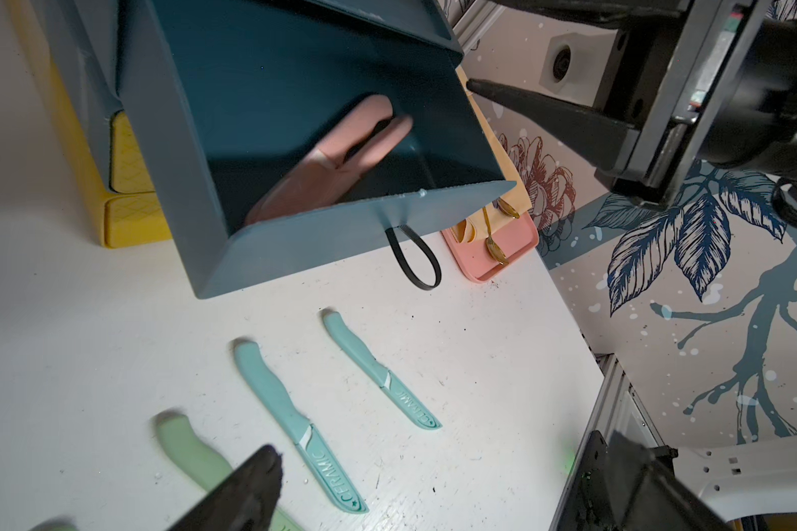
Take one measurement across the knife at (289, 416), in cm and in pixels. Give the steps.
Physical span ≈ 16.9 cm
Edge pixels: (237, 341), (357, 513)
Span in the image = √((357 − 237)² + (513 − 341)²) = 210 px
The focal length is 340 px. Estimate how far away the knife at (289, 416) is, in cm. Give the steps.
Depth = focal length × physical span ÷ span in the image = 340 × 16.9 ÷ 210 = 27.4 cm
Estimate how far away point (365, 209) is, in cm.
14.1
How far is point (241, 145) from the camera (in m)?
0.18
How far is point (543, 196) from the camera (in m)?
0.75
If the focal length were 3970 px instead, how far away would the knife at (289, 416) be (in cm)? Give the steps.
Depth = focal length × physical span ÷ span in the image = 3970 × 16.9 ÷ 210 = 319.5 cm
